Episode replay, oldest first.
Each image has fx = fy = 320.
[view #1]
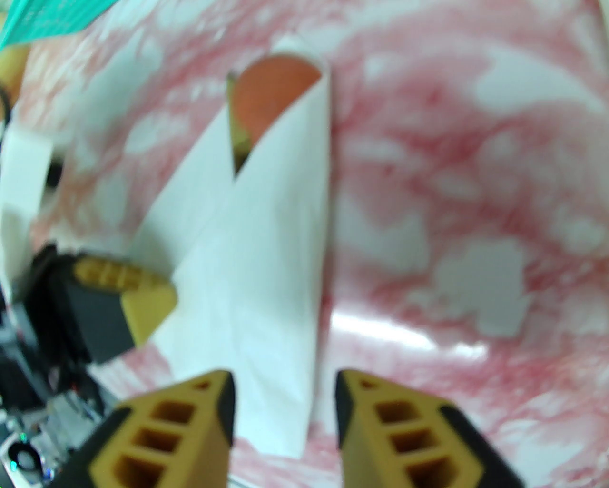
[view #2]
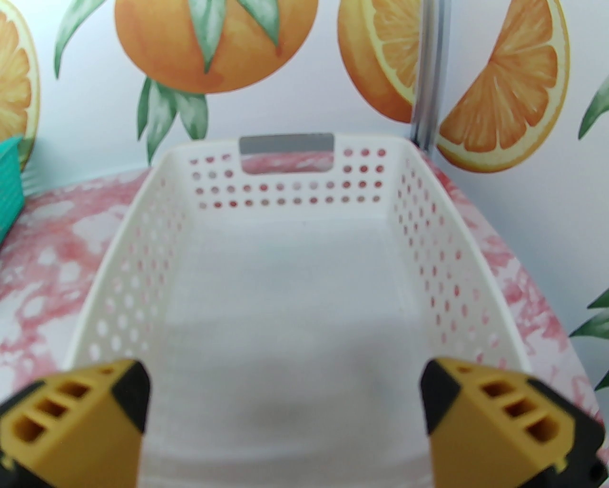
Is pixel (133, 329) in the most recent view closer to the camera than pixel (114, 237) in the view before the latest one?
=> yes
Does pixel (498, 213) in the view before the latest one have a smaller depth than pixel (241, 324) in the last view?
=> yes
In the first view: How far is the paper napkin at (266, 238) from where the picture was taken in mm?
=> approx. 146 mm
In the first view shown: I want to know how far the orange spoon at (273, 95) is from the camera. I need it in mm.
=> approx. 131 mm
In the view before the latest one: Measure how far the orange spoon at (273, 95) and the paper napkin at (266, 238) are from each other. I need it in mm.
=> approx. 65 mm
